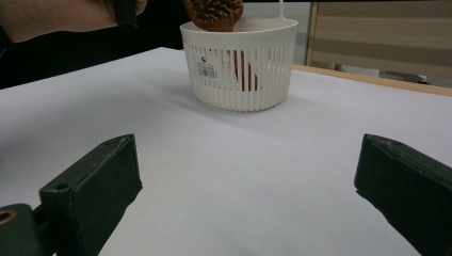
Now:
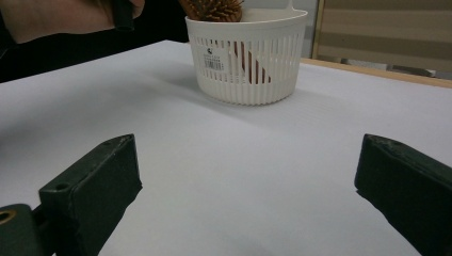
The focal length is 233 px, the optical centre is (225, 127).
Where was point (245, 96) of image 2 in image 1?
[239, 103]
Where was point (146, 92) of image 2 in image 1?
[142, 99]
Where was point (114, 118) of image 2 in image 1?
[110, 125]
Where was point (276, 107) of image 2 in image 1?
[269, 113]
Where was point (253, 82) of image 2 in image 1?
[246, 89]
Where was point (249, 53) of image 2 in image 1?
[242, 62]
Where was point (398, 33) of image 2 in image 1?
[390, 40]
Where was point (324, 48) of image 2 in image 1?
[318, 54]
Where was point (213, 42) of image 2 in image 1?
[207, 50]
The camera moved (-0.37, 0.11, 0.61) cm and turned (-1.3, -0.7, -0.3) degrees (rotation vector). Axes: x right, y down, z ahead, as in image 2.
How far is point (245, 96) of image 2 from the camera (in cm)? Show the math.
In image 1: (239, 103)
Lens distortion: small
With the camera's turn undone = (239, 103) rotated by (1.3, 0.7, 0.3) degrees = (242, 98)
Shift in x = 242 − 245 = -3 px, too small to triangulate
Depth ≈ 29.0 cm
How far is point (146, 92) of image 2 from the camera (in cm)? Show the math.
In image 1: (142, 99)
Lens distortion: small
With the camera's turn undone = (142, 99) rotated by (1.3, 0.7, 0.3) degrees = (145, 93)
Shift in x = 145 − 146 = -1 px, too small to triangulate
Depth ≈ 36.2 cm
